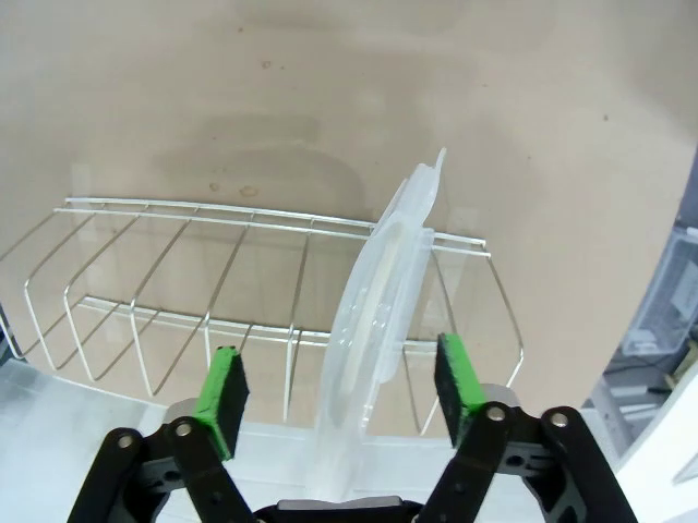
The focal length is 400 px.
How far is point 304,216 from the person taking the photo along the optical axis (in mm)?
242

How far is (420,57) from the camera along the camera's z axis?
195 mm

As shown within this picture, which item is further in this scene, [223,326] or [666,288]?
[666,288]

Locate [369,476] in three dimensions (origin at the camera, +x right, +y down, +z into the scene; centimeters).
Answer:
(6.9, 75.4, 129.5)

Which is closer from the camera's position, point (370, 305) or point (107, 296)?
point (370, 305)

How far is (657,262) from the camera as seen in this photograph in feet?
0.822

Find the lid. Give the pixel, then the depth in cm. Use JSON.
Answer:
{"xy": [376, 316], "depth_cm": 10.0}

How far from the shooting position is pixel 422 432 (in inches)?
13.51

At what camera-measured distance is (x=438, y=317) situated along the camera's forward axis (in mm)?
278

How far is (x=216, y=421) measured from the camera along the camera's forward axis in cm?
10.0

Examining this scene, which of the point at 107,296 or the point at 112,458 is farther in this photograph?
the point at 107,296

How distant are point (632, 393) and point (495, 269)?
6.224ft

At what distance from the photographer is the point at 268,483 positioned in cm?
122.6

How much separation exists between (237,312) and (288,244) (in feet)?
0.226

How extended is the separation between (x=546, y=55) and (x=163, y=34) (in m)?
0.225

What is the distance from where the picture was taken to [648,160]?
212mm

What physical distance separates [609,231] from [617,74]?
0.364 feet

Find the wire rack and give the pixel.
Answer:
[165,282]

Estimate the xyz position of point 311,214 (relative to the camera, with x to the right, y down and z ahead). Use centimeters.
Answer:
(-2.4, -3.3, 24.3)
